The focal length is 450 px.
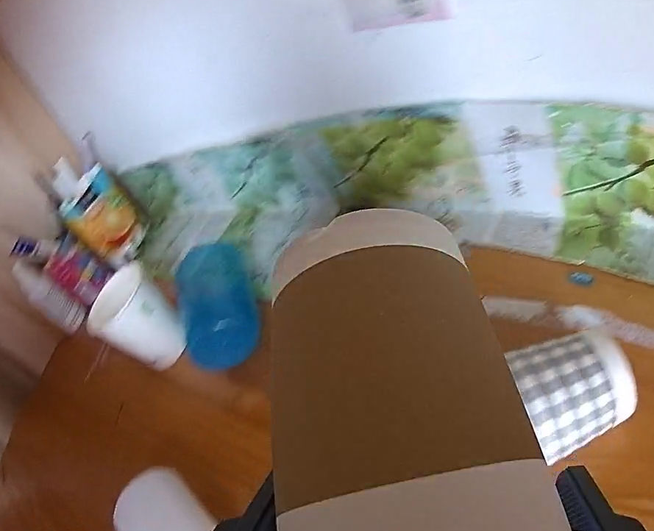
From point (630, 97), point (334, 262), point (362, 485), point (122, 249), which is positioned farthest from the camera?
point (122, 249)

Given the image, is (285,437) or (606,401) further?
(606,401)

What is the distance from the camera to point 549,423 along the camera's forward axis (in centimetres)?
17.2

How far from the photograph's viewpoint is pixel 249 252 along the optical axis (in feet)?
1.540

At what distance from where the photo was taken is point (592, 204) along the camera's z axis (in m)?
0.284

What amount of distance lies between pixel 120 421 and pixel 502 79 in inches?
17.31

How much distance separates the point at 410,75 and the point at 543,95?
0.294 feet

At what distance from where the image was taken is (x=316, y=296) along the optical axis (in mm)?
96

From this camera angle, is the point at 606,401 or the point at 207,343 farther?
the point at 207,343

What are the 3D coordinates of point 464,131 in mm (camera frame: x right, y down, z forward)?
(91, -97, 302)

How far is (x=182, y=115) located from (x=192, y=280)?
0.187 meters

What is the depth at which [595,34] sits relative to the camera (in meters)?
0.197

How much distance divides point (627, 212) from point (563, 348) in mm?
149

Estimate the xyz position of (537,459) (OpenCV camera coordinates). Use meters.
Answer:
(0.038, 0.035, 0.071)

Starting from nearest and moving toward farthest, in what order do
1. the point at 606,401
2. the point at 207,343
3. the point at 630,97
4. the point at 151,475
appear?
the point at 606,401, the point at 630,97, the point at 151,475, the point at 207,343

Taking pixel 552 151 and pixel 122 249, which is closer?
pixel 552 151

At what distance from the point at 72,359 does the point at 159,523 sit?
0.396 m

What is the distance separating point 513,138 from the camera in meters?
0.282

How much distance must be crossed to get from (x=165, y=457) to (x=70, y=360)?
0.996ft

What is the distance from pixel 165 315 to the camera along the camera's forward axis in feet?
1.324

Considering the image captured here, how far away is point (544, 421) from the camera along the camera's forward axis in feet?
0.566

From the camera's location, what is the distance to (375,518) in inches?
2.51

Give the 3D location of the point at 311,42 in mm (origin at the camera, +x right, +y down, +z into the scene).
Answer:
(-19, -164, 307)
